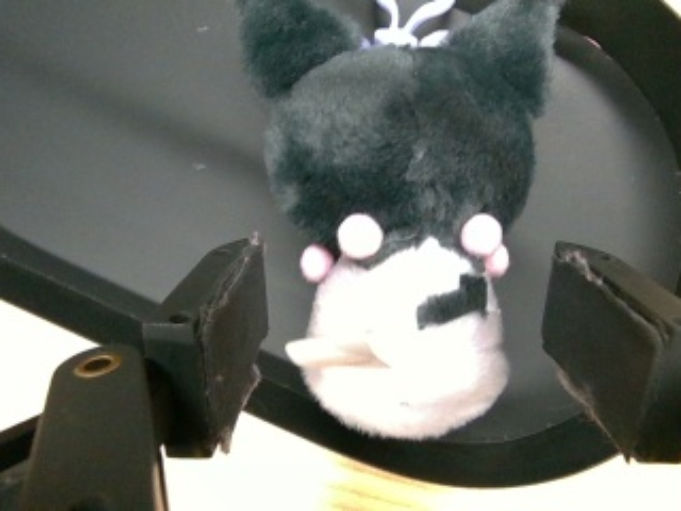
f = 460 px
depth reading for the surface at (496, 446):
14.8 cm
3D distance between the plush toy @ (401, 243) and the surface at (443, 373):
3.1 cm
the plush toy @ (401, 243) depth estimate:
10.8 cm
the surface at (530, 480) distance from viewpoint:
12.7 cm
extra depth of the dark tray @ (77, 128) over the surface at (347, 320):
6.1 cm
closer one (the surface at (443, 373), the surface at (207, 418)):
the surface at (207, 418)
